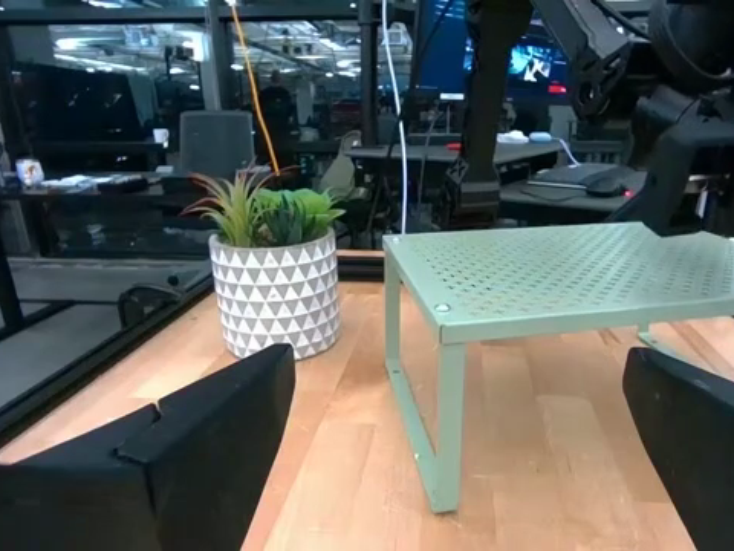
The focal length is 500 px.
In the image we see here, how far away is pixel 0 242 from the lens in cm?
254.1

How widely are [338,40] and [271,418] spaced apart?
3663 millimetres

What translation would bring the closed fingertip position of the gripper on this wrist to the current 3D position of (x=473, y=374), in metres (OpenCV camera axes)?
(0.088, 0.079, 0.384)

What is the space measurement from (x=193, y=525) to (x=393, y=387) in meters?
0.41

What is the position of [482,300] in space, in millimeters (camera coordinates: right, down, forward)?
(70, 15, 293)

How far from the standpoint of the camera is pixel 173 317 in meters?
0.65

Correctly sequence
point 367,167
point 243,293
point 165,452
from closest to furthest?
point 165,452 → point 243,293 → point 367,167

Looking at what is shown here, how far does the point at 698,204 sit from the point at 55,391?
52.9 cm

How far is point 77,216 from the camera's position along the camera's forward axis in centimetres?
370.3

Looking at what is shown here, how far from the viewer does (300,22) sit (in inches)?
133.06

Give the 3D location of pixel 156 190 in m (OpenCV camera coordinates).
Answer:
(-0.855, -0.347, 2.111)

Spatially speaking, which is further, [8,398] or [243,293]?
[8,398]

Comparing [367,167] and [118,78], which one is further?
[118,78]

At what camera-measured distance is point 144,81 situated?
3.64 meters

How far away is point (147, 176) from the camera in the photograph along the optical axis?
2.29 meters

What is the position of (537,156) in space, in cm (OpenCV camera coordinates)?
(48.1, -33.3, 135.7)

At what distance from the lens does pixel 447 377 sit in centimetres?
27.0

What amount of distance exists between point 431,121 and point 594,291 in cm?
100.5

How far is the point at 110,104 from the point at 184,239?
1096mm

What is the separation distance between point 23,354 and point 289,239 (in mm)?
2514

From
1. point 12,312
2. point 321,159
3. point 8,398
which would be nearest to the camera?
point 8,398

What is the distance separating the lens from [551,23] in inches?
18.86

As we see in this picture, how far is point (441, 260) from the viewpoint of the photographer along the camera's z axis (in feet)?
1.23

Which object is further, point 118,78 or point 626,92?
point 118,78

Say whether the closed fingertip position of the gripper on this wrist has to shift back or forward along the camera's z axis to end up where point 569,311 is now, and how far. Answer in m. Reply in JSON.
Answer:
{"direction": "forward", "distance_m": 0.169}

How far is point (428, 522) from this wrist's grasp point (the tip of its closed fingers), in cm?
24.9

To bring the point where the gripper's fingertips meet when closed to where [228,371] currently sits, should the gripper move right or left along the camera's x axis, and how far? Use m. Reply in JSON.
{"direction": "left", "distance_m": 0.045}
